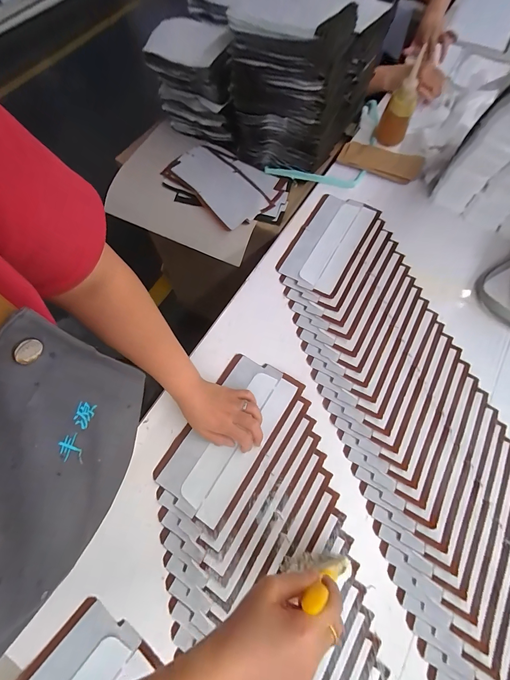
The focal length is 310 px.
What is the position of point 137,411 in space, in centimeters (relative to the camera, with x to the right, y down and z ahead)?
(-9.4, 5.7, 24.3)

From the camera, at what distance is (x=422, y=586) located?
1.284ft

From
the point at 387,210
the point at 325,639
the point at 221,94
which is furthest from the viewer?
the point at 387,210

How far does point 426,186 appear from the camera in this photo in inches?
25.12

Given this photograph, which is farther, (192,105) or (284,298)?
(192,105)

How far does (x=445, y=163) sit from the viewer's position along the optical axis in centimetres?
59.0

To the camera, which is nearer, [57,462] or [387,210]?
[57,462]

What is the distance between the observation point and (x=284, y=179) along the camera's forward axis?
695 millimetres

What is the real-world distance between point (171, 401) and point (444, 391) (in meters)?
0.43

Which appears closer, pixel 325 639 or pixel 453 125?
pixel 325 639

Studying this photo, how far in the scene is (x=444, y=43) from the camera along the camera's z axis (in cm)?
74.3

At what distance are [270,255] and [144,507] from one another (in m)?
0.47

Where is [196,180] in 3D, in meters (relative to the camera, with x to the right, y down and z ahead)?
(-0.154, -0.417, 0.798)

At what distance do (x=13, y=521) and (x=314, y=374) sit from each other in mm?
415

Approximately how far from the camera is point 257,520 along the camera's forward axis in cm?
42.5

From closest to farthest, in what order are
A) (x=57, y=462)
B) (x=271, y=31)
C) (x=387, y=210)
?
(x=57, y=462) → (x=271, y=31) → (x=387, y=210)

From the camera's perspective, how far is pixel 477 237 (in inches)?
24.60

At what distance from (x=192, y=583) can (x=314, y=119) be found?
0.78 meters

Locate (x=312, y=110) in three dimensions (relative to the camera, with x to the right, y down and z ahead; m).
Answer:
(0.106, -0.421, 0.560)

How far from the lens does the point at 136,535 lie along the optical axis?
420 millimetres

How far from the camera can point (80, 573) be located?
15.76 inches

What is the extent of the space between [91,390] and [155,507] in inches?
11.92

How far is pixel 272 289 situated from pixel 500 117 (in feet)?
1.36
